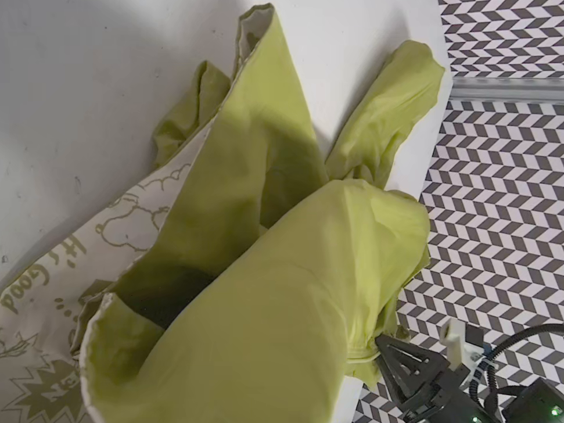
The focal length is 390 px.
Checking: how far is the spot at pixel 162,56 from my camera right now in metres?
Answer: 0.24m
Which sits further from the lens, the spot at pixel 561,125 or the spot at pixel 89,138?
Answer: the spot at pixel 561,125
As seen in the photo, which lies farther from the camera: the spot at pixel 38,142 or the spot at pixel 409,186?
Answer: the spot at pixel 409,186
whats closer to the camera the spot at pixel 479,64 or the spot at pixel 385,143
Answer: the spot at pixel 385,143
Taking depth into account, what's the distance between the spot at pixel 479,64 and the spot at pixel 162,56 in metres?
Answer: 0.71m
